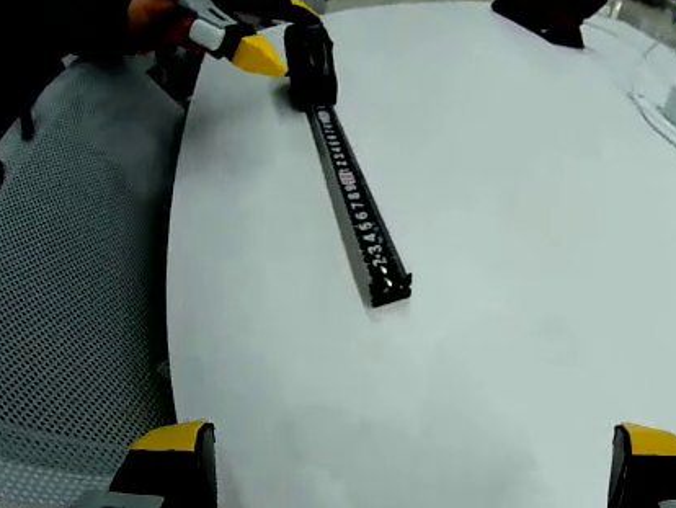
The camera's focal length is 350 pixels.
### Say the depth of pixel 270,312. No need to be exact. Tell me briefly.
21 centimeters.

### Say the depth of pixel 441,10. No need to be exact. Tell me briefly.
51 centimeters.

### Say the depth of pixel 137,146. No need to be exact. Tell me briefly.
31 centimeters.

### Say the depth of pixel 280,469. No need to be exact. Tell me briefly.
15 centimeters.

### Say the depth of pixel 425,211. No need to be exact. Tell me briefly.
23 centimeters.

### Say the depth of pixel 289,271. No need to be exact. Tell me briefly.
22 centimeters.

